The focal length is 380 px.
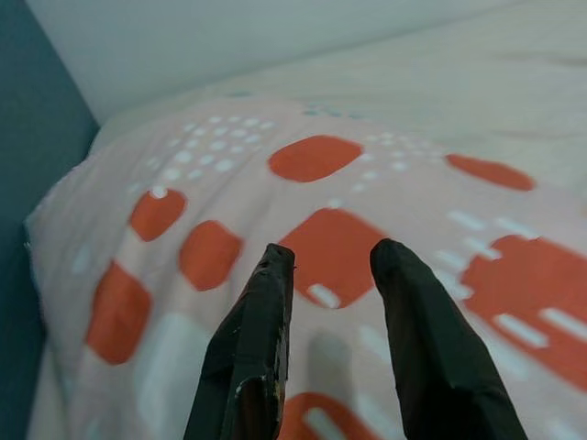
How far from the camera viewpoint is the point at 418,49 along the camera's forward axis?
0.85m

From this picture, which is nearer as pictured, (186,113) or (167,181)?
(167,181)

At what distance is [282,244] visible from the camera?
20.4 cm

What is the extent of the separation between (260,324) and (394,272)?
1.43 inches

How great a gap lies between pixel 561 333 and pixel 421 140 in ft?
0.58

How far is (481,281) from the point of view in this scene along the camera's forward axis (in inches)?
6.43

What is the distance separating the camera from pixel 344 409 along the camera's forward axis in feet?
0.46

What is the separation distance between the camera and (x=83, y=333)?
0.25 metres

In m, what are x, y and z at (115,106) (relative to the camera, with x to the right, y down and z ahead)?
(-0.411, -0.257, 0.849)

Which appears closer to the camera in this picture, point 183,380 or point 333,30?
point 183,380

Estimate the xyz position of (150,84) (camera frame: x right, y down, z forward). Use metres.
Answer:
(-0.328, -0.307, 0.847)

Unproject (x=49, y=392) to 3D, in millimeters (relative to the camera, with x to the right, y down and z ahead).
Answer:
(-244, 172, 368)

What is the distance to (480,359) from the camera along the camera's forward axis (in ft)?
0.21

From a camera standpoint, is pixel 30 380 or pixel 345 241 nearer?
pixel 345 241

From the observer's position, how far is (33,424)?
34.8 centimetres

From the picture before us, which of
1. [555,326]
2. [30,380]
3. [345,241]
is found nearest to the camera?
[555,326]

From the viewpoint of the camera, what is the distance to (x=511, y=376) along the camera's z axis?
13.6 centimetres

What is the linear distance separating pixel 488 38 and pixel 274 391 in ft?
3.30

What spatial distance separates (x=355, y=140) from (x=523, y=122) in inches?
16.57

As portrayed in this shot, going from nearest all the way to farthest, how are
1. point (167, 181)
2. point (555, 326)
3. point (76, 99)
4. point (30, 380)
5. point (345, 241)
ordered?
point (555, 326) → point (345, 241) → point (167, 181) → point (30, 380) → point (76, 99)

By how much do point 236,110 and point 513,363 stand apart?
1.084 feet

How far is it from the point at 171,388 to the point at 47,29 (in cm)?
85.7

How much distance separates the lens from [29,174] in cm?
50.2
